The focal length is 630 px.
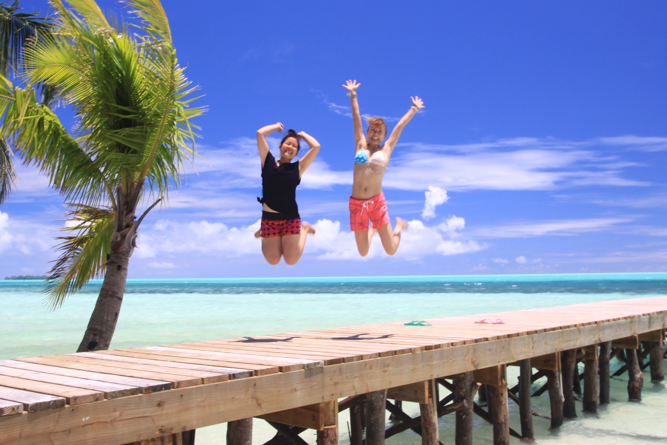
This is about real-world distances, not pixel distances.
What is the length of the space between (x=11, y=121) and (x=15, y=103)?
0.20 metres

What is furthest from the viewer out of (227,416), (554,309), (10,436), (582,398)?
(554,309)

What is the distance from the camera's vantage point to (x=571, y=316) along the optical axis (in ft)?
34.1

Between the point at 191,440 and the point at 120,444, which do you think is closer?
the point at 120,444

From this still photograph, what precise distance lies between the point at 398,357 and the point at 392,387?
0.55m

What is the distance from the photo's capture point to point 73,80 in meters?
7.04

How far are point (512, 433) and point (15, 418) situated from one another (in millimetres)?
6659

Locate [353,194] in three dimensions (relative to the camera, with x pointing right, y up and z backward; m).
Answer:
(0.24, 0.34, -7.58)

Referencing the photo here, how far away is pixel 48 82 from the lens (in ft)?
23.1

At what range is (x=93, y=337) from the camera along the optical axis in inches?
276

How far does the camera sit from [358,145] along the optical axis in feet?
24.8

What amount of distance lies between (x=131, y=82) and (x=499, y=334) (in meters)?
5.08

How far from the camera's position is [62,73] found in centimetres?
695

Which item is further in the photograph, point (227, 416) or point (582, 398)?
point (582, 398)

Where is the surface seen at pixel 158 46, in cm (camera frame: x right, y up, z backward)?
(-200, 200, -702)

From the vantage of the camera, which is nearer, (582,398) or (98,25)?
(98,25)

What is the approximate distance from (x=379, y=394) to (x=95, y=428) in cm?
303

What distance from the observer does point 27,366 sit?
15.9ft

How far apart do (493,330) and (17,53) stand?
25.6 feet

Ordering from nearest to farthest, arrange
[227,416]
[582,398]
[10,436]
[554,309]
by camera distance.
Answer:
1. [10,436]
2. [227,416]
3. [582,398]
4. [554,309]

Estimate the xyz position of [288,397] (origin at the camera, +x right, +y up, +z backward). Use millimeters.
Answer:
(-335, -1302, -4715)

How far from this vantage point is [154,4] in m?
6.90

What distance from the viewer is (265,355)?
17.6 feet
